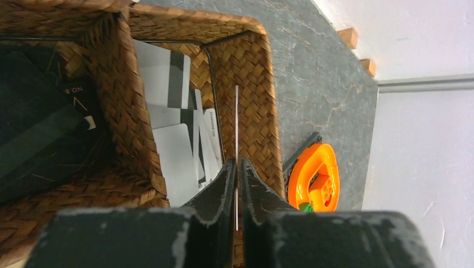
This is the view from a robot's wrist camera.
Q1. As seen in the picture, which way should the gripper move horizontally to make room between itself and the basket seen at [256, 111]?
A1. left

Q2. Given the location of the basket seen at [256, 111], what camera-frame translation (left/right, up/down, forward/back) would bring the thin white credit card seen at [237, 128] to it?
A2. right 1.7 centimetres, up 1.4 centimetres, back 1.4 centimetres

